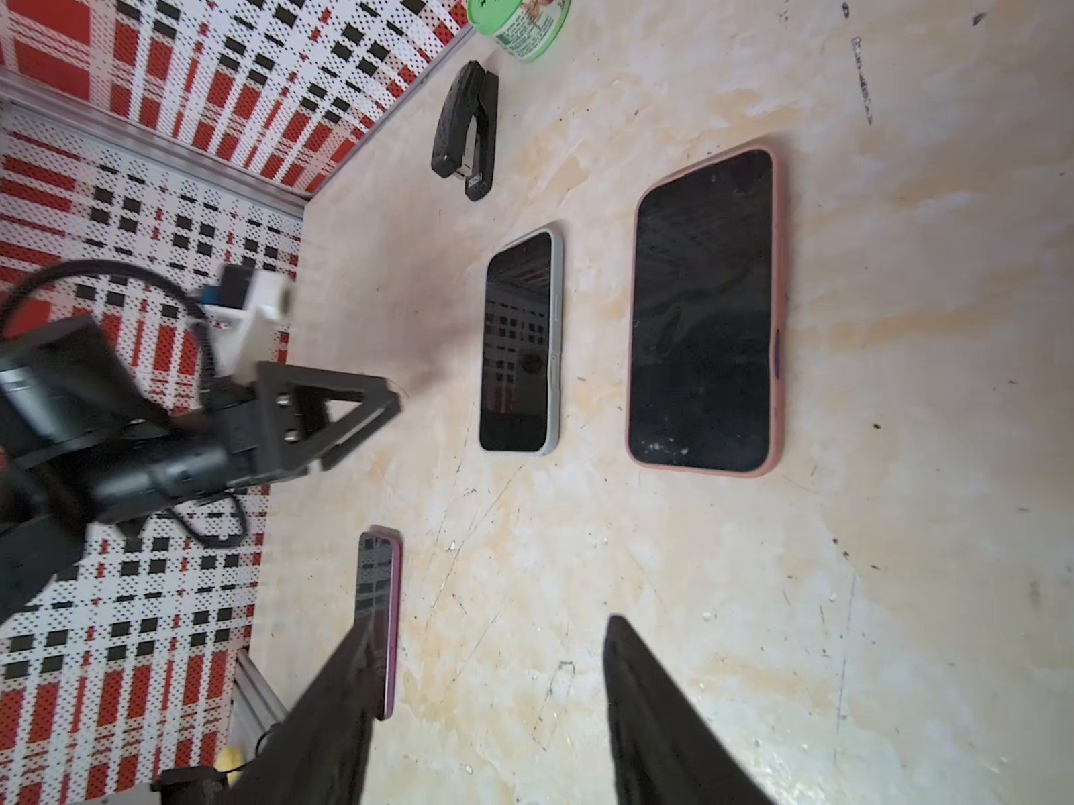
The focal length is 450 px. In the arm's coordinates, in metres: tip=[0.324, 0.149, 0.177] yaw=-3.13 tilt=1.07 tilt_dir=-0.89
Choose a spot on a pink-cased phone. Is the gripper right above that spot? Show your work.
Pink-cased phone: at (763, 143)
Where the gripper would land: (759, 590)
Gap right in the image ~ 0.040 m
Gap up in the image ~ 0.190 m
Image right, in the arm's axes = (cos(yaw), sin(yaw)) = (cos(-3.13), sin(-3.13)) = (-1.000, -0.012)
Image up, in the arm's axes = (-sin(yaw), cos(yaw)) = (0.012, -1.000)
Move = gap right * image right + gap up * image up = 0.040 * (-1.000, -0.012) + 0.190 * (0.012, -1.000) = (-0.038, -0.190) m
Goal = tip + move = (0.324, 0.149) + (-0.038, -0.190) = (0.286, -0.041) m
Distance to move = sqrt((-0.038)**2 + (-0.190)**2) = 0.194 m
Lined up (within 0.02 m)? 0.194 >= 0.02, so no
